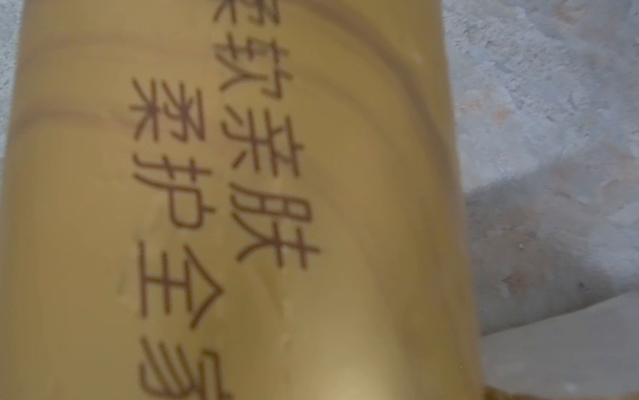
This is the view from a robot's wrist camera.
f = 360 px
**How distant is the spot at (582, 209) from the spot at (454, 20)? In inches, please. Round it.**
My estimate is 3 inches.

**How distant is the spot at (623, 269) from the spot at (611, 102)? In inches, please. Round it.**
My estimate is 2 inches.

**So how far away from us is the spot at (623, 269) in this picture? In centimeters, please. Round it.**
Approximately 14 centimeters.

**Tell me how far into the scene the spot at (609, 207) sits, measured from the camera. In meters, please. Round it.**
The depth is 0.15 meters.

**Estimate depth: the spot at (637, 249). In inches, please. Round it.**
Its depth is about 6 inches.

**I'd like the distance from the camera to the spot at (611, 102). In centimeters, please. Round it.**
I'd estimate 16 centimeters.

